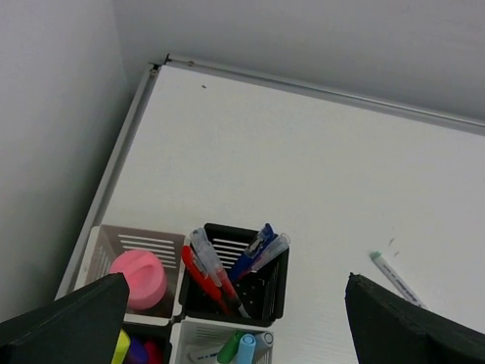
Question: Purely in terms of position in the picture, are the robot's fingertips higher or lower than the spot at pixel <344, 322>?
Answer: Higher

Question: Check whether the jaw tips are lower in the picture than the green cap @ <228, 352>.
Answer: No

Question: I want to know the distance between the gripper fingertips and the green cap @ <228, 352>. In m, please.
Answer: 0.177 m

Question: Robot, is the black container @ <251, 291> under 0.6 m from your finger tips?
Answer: Yes

